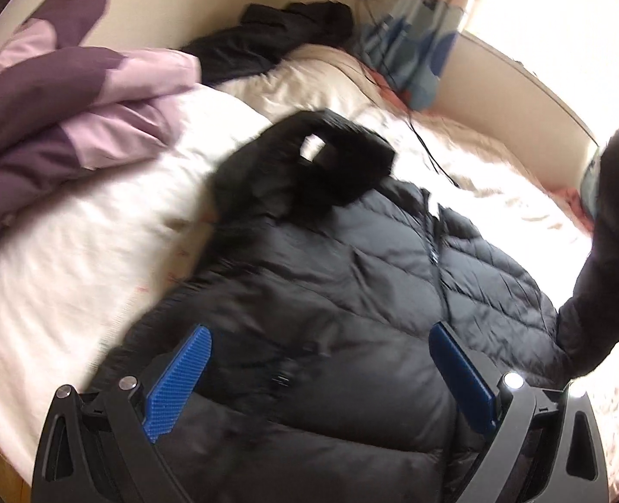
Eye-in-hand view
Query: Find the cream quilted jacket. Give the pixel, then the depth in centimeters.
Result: cream quilted jacket not visible
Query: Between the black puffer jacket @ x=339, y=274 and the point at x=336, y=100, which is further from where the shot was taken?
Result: the point at x=336, y=100
